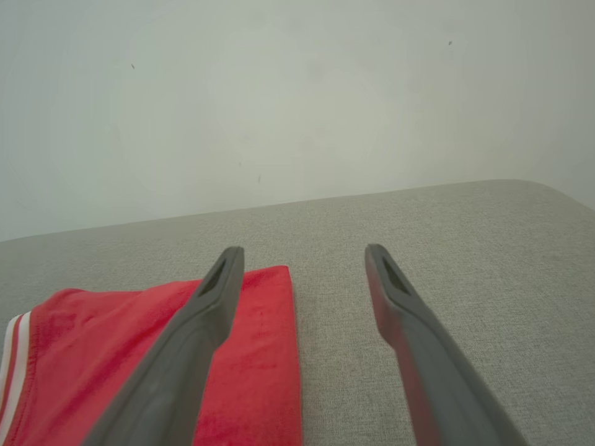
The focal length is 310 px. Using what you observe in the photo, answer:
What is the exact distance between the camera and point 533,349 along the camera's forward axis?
189 millimetres

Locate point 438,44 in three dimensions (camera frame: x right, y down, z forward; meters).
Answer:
(0.250, -0.317, 0.540)

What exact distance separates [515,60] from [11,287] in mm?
850

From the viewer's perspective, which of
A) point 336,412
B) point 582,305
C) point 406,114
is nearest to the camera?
point 336,412

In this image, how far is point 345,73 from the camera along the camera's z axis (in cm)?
57.2

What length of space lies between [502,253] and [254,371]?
0.842 feet

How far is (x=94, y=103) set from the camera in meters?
0.636

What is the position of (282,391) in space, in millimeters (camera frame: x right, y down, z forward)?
(-9, 102, 177)

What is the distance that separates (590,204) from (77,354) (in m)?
0.908

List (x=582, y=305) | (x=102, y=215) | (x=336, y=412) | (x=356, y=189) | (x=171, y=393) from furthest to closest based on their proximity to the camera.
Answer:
(x=102, y=215), (x=356, y=189), (x=582, y=305), (x=336, y=412), (x=171, y=393)

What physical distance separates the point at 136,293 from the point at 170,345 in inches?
9.29

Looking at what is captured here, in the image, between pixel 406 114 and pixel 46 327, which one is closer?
pixel 46 327

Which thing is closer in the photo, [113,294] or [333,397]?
[333,397]

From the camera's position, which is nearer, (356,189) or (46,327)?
(46,327)

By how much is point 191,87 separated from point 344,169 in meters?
0.335

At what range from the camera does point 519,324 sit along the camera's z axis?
208 millimetres

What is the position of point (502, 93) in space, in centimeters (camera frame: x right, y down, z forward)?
(38.5, -24.4, 55.8)

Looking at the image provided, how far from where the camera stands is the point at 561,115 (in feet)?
1.839

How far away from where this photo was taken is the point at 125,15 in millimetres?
571

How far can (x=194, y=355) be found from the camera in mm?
71

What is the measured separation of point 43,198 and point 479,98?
96.6cm

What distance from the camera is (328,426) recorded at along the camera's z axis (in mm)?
173

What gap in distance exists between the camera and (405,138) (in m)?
0.606
